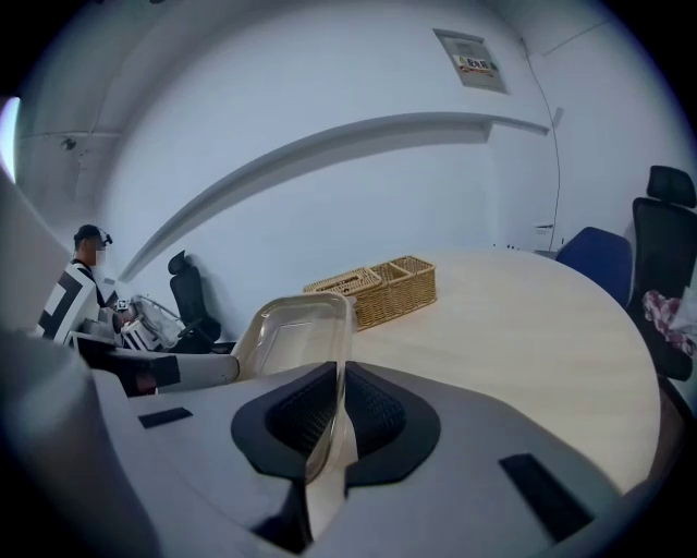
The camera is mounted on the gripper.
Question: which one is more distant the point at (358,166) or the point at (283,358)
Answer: point at (358,166)

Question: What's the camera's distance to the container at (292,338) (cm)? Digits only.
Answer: 14.5

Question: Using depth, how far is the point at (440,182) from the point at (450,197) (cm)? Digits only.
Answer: 11.8

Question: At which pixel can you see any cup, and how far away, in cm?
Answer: not found

